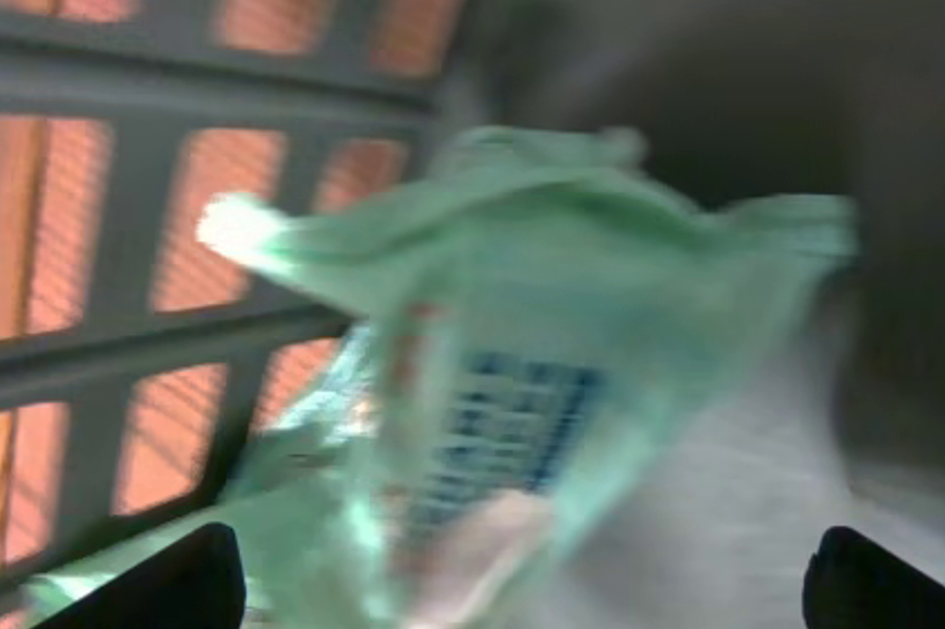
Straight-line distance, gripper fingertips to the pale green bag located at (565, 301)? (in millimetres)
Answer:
roughly 39 millimetres
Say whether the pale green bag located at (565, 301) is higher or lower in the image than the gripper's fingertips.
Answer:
higher
